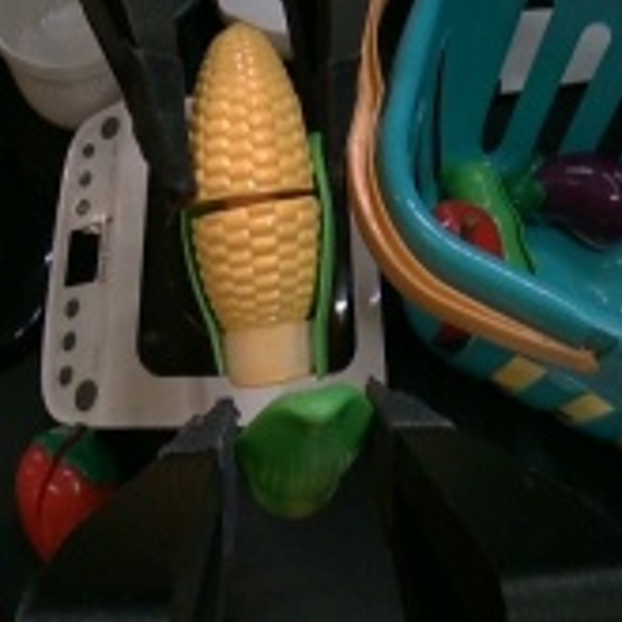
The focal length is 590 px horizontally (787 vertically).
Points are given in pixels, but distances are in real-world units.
Pixel (x=62, y=507) and pixel (x=145, y=224) are 12.8cm apart.
Comparing how far pixel (x=62, y=507) and pixel (x=20, y=307) are from the camera, the farther is pixel (x=20, y=307).
Pixel (x=16, y=292) sits 33.3cm from the camera.
